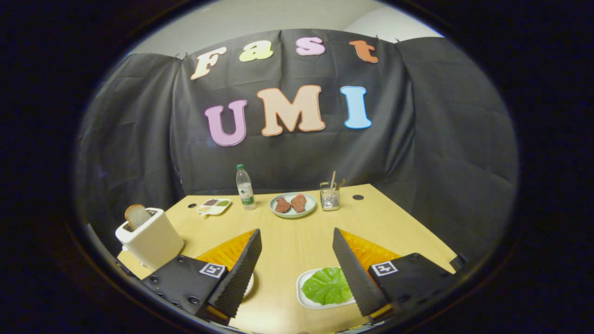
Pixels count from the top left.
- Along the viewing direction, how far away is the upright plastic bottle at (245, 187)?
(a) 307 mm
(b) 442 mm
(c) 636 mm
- c
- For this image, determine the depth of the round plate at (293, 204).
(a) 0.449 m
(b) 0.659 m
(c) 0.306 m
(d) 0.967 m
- b
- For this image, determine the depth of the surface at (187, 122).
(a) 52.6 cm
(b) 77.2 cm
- b
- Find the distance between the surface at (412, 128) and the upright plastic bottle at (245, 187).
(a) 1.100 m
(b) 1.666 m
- a
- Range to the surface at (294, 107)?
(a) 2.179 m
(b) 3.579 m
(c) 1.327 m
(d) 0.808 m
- d
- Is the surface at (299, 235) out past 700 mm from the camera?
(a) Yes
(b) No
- b
